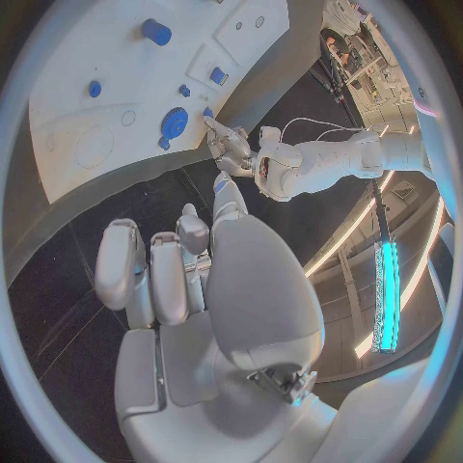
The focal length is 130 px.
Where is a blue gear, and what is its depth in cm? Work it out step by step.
Location: (176, 121)
Opposite edges: (167, 138), (182, 108)
Size in pixels = √((182 - 167)² + (138 - 108)²) = 34 px
Physical size ≈ 5.7 cm
Distance = focal length · physical size / size in pixels = 130 · 5.7 / 34 = 21.8 cm
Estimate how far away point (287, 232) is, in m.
1.078
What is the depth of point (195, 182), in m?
0.976
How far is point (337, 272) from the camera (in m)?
2.243
